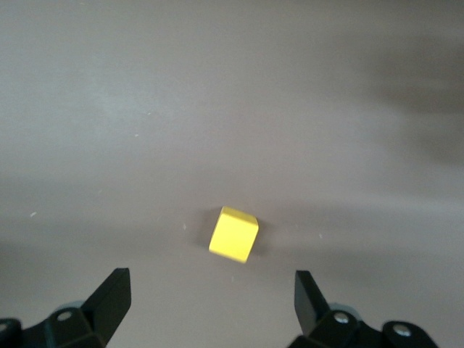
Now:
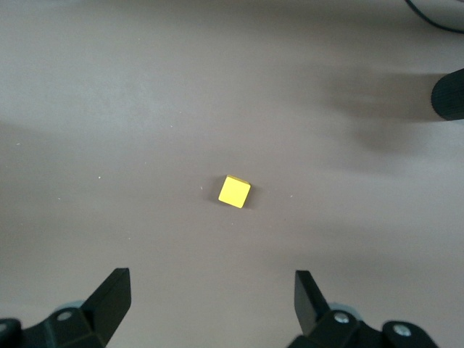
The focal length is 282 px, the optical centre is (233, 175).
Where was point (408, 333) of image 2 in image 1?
on the gripper
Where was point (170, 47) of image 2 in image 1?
[130, 16]
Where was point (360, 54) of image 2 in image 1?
[425, 13]
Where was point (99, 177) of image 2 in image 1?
[34, 213]
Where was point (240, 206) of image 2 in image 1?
[244, 257]
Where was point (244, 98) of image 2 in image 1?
[245, 90]
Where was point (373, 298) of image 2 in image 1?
out of view
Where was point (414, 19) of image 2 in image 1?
out of view
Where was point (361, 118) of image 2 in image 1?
[426, 114]
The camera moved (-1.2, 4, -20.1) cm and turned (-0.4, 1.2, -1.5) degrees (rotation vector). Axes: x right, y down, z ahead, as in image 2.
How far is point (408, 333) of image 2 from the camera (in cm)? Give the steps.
In image 1: it moves with the camera, so can't triangulate
Depth ~ 9.3 cm
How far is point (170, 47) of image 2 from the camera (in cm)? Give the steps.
In image 1: (130, 16)
Lens distortion: small
Without the rotation = (130, 16) rotated by (0.4, -1.2, 1.5) degrees = (127, 9)
Parallax in x = 127 - 170 = -43 px
Pixels from centre = 127 - 233 = -106 px
Depth = (focal length * move right - pixels from centre * move ahead) / parallax = (282 * (-1.2) - (-106) * (-20.1)) / (-43) = (-338.4 - 2130.6) / (-43) = -2469 / (-43) = 57.4 cm
